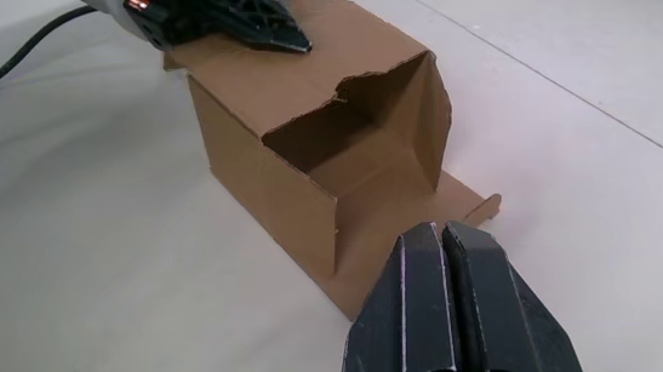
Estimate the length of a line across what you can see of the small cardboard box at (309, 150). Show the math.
Physical size ~ 12.8 cm
Edges: (240, 202), (434, 59)
Size in the image = sqrt((434 - 240)**2 + (202 - 59)**2) = 241 px
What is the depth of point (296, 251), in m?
0.24
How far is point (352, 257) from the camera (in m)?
0.24
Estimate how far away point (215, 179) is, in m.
0.28
